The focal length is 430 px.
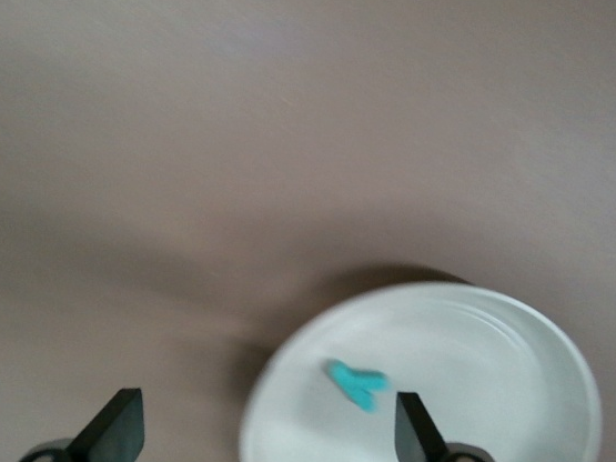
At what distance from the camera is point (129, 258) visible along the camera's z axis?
0.23m

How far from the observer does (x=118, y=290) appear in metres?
0.23

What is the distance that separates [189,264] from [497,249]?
0.17 meters

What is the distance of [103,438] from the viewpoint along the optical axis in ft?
0.38

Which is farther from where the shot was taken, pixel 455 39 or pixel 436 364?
pixel 436 364

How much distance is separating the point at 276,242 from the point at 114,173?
9.1 centimetres

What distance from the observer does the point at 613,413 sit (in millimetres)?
267

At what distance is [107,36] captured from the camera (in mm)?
205

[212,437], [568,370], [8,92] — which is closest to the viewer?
[8,92]

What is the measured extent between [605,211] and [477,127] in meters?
0.09

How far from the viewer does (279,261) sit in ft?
0.77

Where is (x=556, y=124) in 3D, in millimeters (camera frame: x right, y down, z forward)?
(129, -55, 224)

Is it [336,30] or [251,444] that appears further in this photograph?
[251,444]

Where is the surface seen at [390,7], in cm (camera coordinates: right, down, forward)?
(3.9, -10.7, 20.8)

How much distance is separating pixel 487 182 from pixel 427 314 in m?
0.08

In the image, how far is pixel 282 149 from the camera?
0.22 meters

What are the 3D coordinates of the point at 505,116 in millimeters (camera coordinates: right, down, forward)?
(101, -59, 222)

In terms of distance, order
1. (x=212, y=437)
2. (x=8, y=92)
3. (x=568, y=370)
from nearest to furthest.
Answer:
(x=8, y=92) < (x=568, y=370) < (x=212, y=437)

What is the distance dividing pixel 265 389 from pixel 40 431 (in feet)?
0.48

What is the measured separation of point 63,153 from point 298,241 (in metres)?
0.13

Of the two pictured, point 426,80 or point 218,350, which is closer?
point 426,80

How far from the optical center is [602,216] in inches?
9.31

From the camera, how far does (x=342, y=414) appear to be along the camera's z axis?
0.824ft
